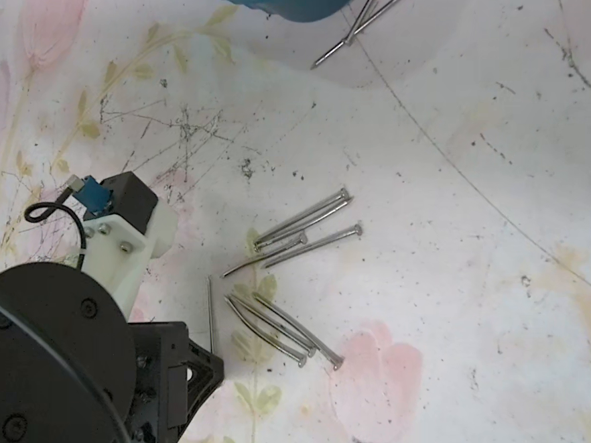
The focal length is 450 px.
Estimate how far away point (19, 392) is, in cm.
12.6
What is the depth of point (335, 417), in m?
0.273
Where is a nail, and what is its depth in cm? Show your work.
Location: (350, 232)
Opposite edges: (265, 267), (362, 228)
Apparent span = √((362 - 265)² + (267 - 228)²) = 105 px
Actual span ≈ 7.0 cm
Depth = focal length · actual span / apparent span = 450 · 7.0 / 105 = 30.0 cm
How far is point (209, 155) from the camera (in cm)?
33.8
